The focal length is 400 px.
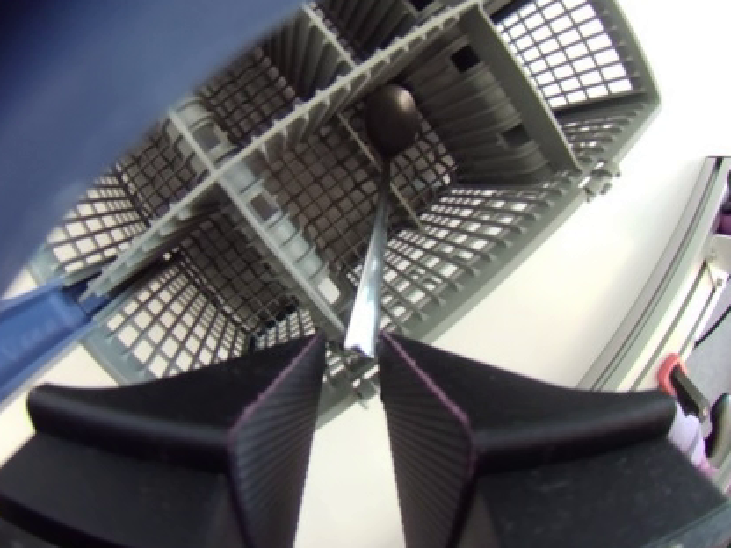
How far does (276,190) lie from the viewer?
0.210 meters

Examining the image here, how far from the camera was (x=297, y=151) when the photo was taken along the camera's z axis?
0.207 meters

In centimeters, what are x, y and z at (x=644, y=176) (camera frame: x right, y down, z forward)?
(23.4, -7.5, 26.7)

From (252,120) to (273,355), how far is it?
6.52 inches

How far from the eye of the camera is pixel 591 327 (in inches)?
11.15

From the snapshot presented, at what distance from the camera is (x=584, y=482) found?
3.6cm

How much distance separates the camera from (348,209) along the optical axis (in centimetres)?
22.1

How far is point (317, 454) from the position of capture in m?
0.254

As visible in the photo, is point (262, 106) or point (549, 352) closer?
point (262, 106)

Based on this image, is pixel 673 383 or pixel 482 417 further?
pixel 673 383

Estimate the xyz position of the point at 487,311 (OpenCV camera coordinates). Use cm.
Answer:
(8.1, 2.6, 25.6)

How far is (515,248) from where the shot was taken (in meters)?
0.129

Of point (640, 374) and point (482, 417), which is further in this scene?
point (640, 374)

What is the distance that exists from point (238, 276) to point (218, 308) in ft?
0.071

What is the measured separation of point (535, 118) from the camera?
13.8cm

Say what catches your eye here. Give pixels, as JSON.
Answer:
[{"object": "slim steel spoon", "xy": [371, 257]}]

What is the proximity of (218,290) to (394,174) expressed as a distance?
0.121m

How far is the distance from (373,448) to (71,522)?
0.844ft
